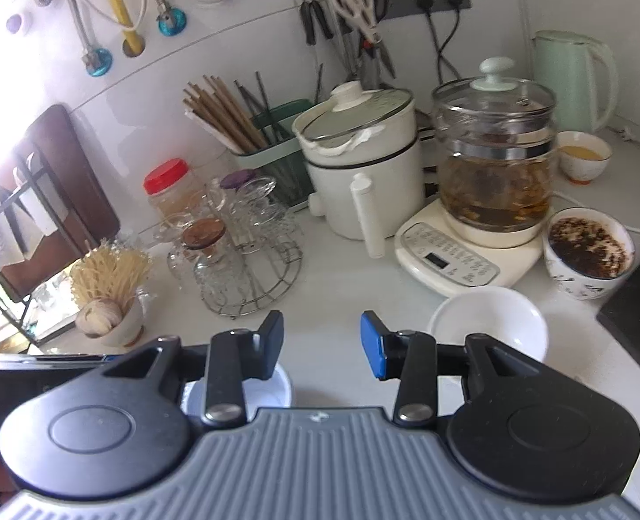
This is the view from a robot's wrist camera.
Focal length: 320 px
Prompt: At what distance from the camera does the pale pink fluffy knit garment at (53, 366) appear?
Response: pale pink fluffy knit garment not visible

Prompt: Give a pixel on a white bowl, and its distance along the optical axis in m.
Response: (488, 323), 0.320 meters

